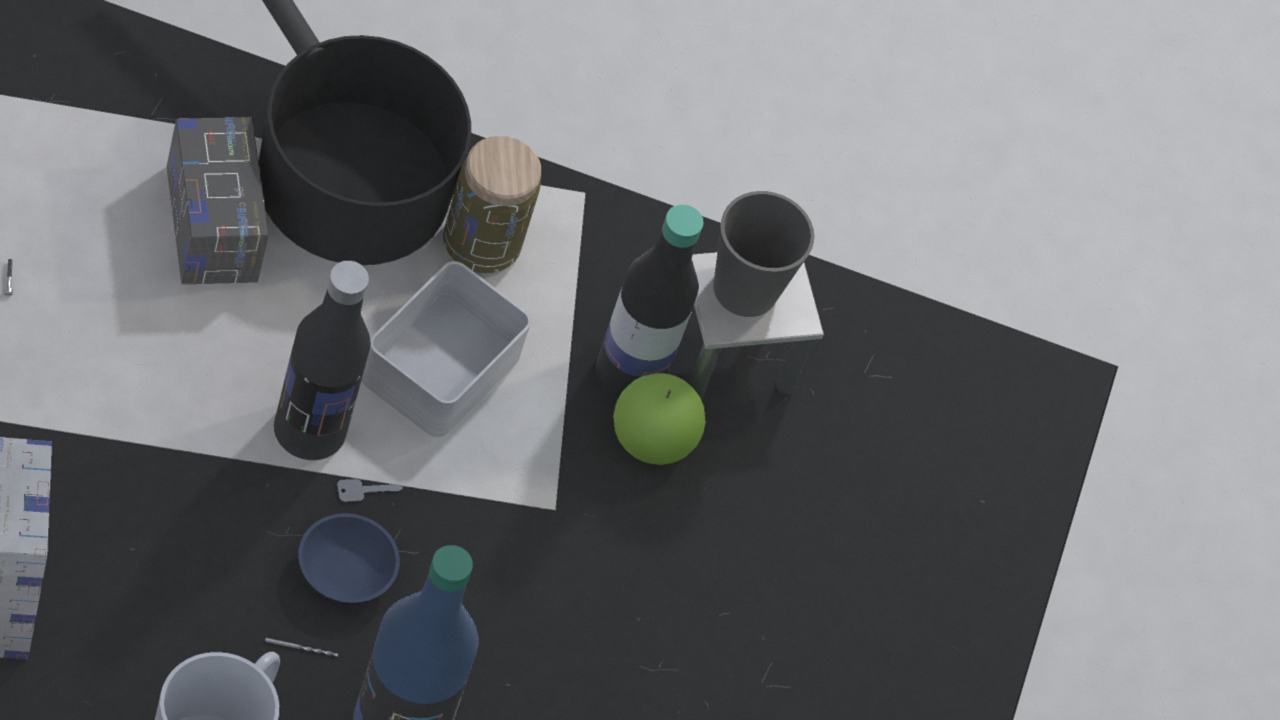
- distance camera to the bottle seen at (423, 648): 389 centimetres
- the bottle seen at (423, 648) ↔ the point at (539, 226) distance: 59 centimetres
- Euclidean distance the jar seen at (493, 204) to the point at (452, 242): 8 centimetres
